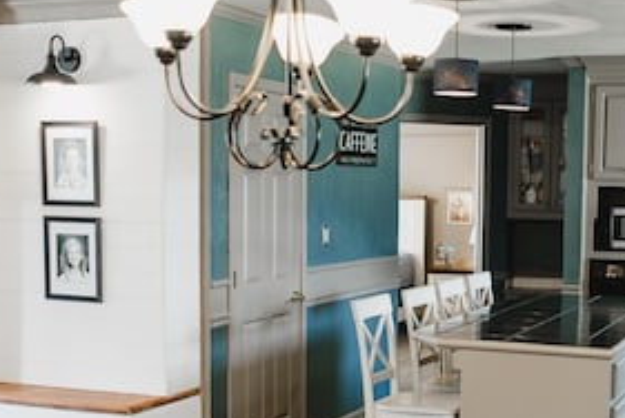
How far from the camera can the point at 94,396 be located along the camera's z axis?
5109 mm

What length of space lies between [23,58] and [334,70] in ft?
5.94

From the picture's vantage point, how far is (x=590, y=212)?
728cm

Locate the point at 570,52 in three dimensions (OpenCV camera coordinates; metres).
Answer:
(1.65, -1.00, 6.94)

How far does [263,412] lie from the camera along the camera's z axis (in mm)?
5808

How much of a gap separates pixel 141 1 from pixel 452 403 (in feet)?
8.81

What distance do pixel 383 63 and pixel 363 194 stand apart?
0.86m

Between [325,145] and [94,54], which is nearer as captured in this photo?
[94,54]

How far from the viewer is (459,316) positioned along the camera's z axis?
5.95m

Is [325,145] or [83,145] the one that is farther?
[325,145]

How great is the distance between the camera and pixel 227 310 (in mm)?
5492

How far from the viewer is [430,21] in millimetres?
2725

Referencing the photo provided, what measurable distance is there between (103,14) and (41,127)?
0.62m

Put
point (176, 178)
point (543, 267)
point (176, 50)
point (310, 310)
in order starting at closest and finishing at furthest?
point (176, 50), point (176, 178), point (310, 310), point (543, 267)

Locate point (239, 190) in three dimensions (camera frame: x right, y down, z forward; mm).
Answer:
(-363, -90, 5585)

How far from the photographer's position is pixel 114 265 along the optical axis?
17.1 ft

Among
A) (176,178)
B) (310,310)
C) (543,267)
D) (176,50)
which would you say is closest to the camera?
(176,50)

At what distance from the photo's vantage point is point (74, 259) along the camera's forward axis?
17.4ft

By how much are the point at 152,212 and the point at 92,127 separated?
0.49 meters

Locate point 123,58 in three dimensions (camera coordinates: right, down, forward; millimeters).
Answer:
(-855, -679, 5192)

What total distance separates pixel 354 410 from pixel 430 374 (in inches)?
62.4

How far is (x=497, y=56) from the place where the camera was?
7.65m

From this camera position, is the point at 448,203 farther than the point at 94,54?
Yes
